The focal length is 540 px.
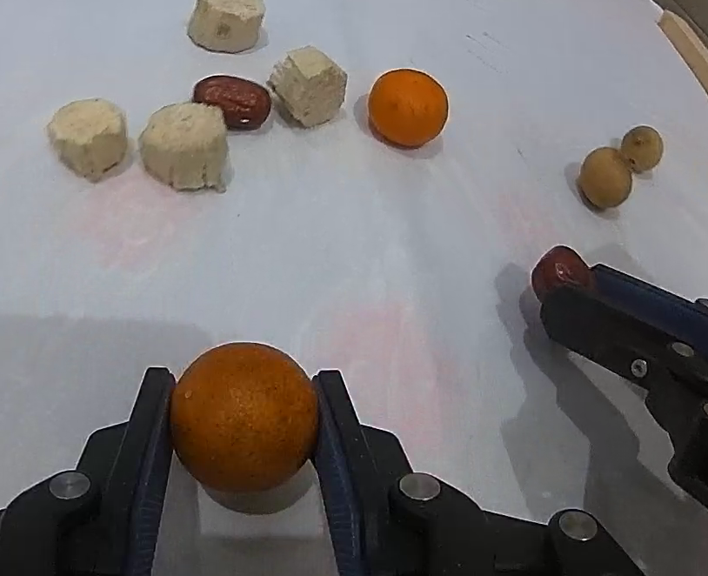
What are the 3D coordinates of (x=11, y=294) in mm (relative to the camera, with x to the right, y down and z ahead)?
(-98, 3, 132)

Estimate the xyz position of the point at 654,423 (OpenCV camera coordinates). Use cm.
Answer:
(11.9, 5.2, 18.1)

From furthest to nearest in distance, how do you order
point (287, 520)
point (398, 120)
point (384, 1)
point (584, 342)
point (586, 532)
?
point (384, 1), point (398, 120), point (584, 342), point (287, 520), point (586, 532)

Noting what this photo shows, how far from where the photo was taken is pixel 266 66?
0.214 m

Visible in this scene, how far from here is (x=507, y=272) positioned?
0.193 meters

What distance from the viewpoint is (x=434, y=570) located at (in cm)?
6.7

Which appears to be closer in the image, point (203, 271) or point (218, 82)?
point (203, 271)

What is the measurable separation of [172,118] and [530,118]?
177 millimetres

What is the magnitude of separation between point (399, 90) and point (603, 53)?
0.779ft

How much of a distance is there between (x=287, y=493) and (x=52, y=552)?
7.9 cm

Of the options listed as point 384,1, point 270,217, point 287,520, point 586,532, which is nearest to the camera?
point 586,532

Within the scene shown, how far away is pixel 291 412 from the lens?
0.335 ft

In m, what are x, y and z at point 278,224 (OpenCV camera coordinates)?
(-0.024, -0.021, 0.173)

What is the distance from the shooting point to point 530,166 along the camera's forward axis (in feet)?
0.756

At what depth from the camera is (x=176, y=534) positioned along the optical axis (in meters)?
0.118

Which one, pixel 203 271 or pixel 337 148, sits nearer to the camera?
pixel 203 271

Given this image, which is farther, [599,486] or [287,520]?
[599,486]

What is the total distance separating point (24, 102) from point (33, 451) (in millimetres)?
135

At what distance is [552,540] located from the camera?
2.92 inches

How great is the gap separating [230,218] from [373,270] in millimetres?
49

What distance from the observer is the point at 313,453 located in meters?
0.111

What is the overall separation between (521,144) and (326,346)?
0.145m

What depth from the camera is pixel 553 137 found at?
250mm
